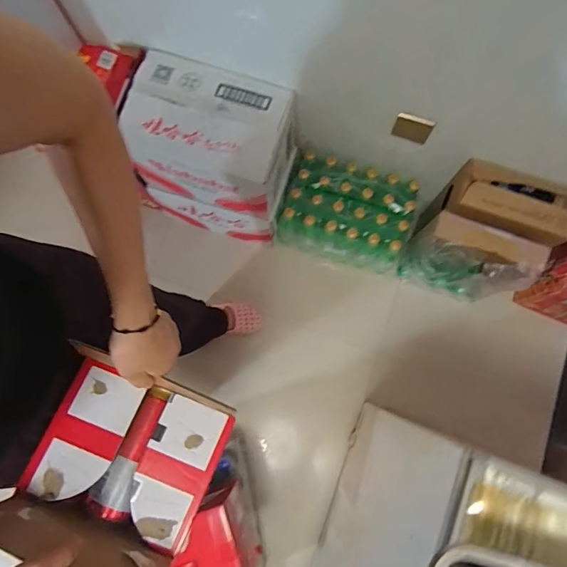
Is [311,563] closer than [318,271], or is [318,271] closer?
[311,563]

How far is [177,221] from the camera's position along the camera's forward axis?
1360 millimetres

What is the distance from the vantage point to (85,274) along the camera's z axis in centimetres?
58.2

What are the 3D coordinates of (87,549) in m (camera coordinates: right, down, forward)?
(-0.202, 0.274, 0.430)

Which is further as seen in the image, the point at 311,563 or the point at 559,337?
the point at 559,337

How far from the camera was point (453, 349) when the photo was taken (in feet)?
4.35

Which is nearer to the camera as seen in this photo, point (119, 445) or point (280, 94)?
point (119, 445)

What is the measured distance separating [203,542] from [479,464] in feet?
1.90

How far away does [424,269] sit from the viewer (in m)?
1.13

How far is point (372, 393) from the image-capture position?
1328 millimetres

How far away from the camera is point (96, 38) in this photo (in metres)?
1.01

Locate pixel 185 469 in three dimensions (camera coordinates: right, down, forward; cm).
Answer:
(-12.0, 22.8, 51.1)

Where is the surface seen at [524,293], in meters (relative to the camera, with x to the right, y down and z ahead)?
(0.703, 0.030, 1.216)

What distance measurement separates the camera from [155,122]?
953 millimetres

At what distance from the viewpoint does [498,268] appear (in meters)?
0.98

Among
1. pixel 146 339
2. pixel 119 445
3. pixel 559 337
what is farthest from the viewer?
pixel 559 337

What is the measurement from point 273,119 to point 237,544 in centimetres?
90.7

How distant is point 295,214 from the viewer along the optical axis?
3.830ft

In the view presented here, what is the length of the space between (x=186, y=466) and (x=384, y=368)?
939 mm

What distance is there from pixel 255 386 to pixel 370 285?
0.50 meters

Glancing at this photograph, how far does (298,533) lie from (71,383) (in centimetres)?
98.1

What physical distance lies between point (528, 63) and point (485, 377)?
922 mm

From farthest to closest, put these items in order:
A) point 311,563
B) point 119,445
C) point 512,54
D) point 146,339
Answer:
1. point 311,563
2. point 512,54
3. point 119,445
4. point 146,339
